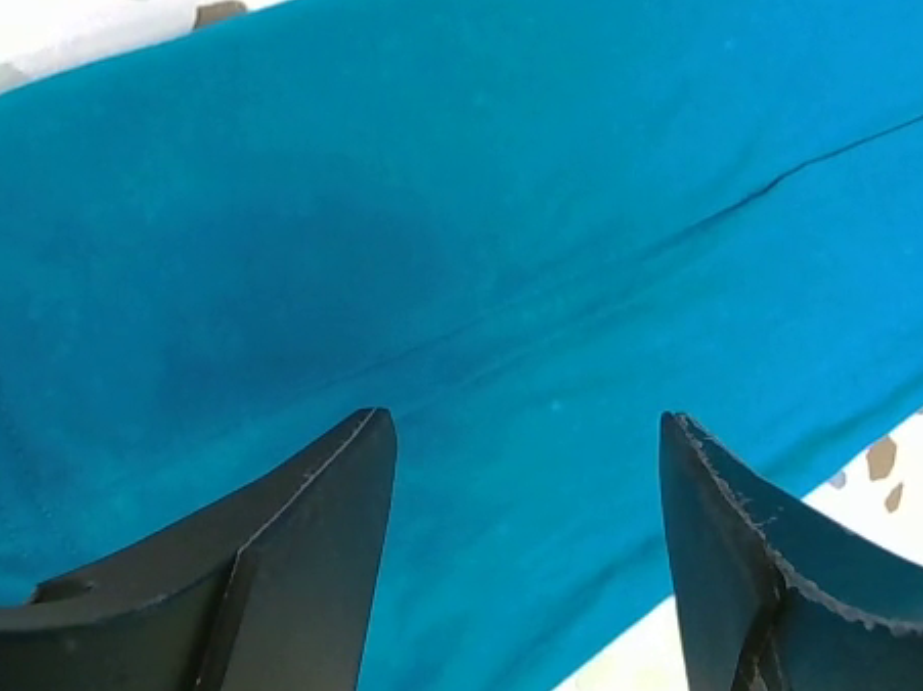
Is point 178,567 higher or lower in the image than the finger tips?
Lower
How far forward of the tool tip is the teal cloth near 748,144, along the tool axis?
9.2 cm
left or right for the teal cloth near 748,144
Right
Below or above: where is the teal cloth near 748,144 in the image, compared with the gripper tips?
Above
